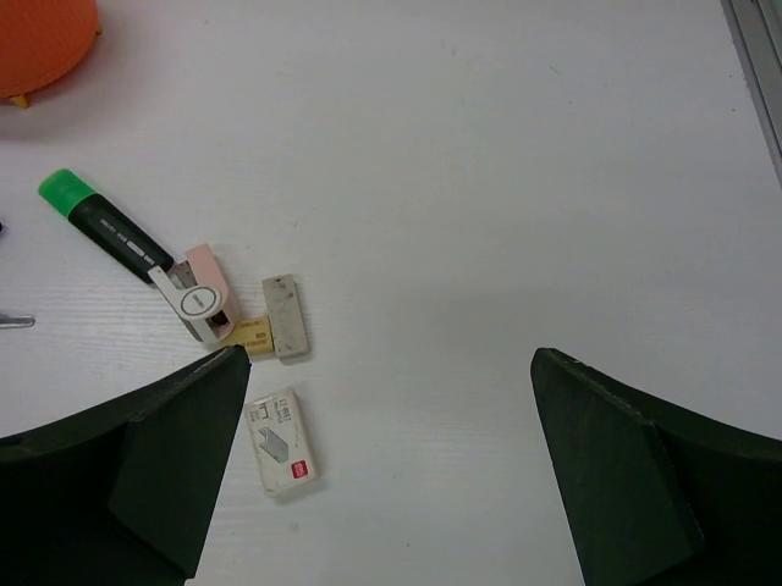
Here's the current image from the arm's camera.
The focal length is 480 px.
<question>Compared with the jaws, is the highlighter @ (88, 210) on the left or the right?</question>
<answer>left</answer>
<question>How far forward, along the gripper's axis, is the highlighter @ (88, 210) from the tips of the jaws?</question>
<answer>approximately 6.5 inches</answer>
